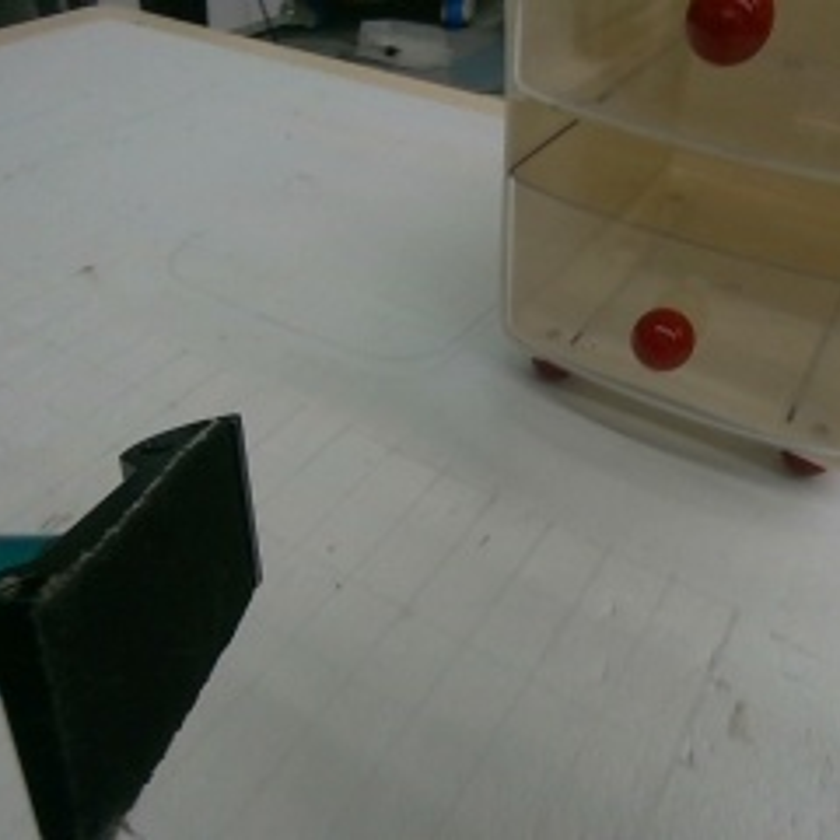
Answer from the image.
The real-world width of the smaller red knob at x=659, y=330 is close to 1.7 cm.
